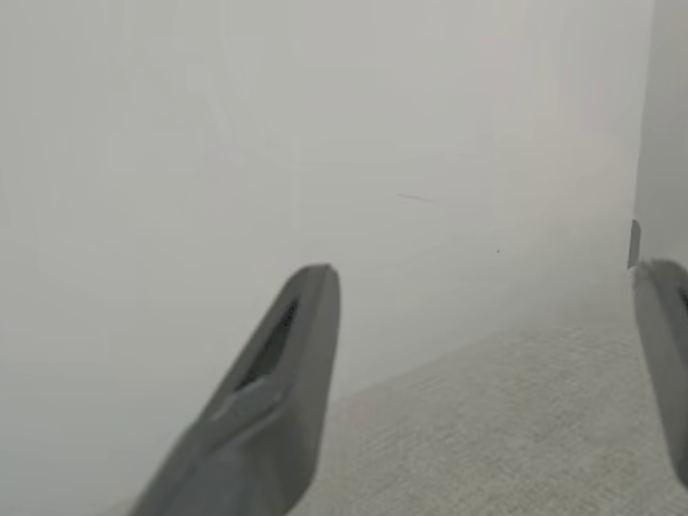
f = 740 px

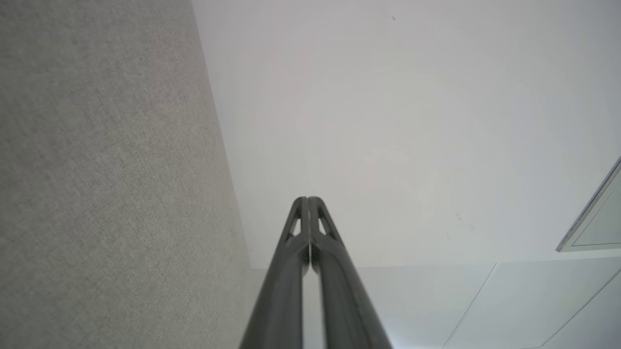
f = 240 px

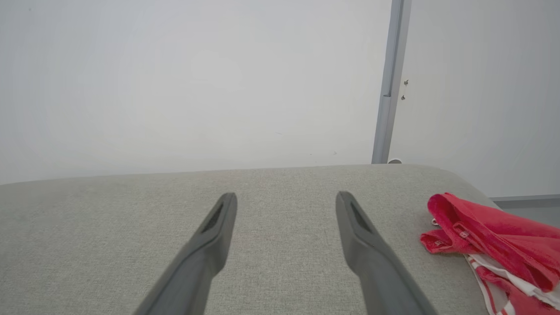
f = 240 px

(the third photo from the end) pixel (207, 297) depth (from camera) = 43 cm.
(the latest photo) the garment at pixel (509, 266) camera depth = 22 cm.
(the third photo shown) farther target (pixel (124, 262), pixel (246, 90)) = Pixel (246, 90).
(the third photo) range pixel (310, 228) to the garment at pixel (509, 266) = 20 cm.
